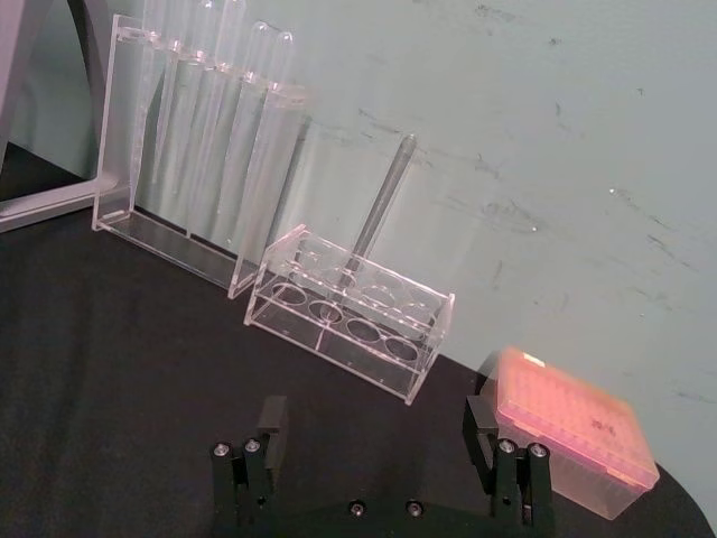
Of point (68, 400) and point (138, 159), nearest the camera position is point (68, 400).
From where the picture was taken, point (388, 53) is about 352 millimeters away.
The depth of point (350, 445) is 299 millimeters.
